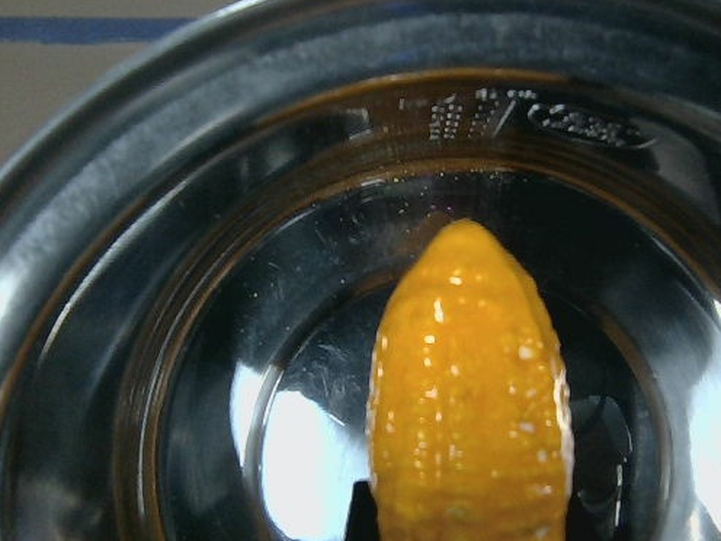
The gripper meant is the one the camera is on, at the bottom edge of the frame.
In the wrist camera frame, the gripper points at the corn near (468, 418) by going up.
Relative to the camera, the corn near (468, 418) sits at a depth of 4.5 inches.
